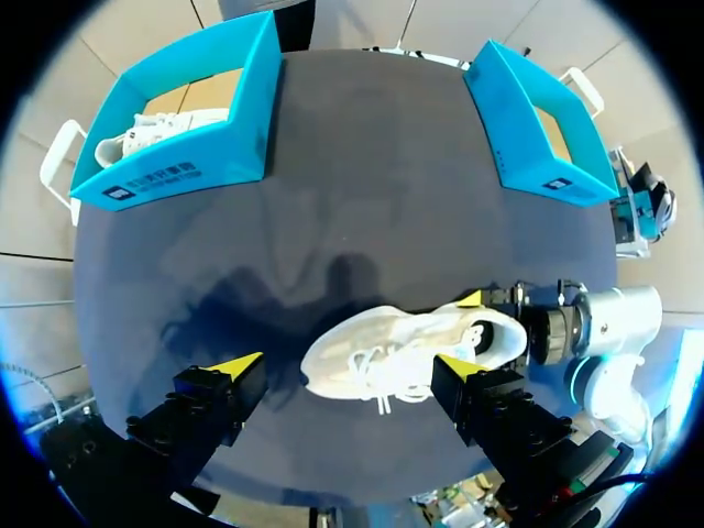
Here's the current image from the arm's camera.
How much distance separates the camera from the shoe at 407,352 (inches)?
It's about 8.8 in away.
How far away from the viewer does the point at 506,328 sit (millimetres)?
About 247 mm from the camera.
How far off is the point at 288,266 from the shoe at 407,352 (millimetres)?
Around 189 mm.
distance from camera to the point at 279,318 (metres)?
0.306 m or so.
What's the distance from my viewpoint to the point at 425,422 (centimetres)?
Looks like 31.8 cm.
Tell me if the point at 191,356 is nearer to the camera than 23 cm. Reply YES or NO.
NO
